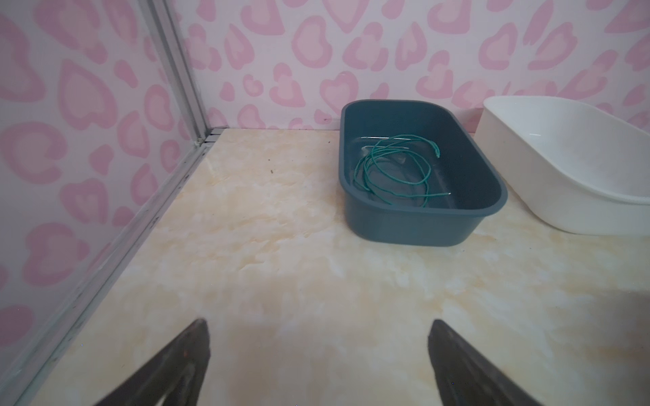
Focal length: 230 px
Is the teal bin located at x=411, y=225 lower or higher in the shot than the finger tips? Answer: Higher
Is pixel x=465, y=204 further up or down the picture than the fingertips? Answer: Up
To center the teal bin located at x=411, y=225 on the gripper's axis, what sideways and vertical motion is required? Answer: 94 mm right, then 28 mm down
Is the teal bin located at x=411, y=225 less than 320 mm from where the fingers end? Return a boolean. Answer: True
